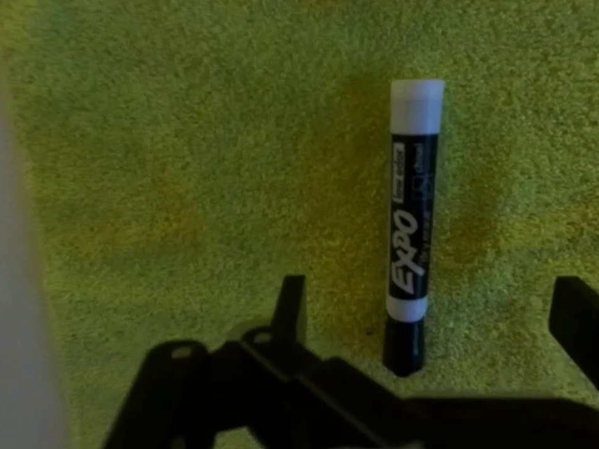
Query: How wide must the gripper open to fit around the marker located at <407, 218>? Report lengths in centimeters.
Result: Roughly 1.6 centimeters.
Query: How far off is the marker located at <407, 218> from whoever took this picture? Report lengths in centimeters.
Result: It's 17.1 centimeters away.
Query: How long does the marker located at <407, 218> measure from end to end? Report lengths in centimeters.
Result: About 12.2 centimeters, I think.
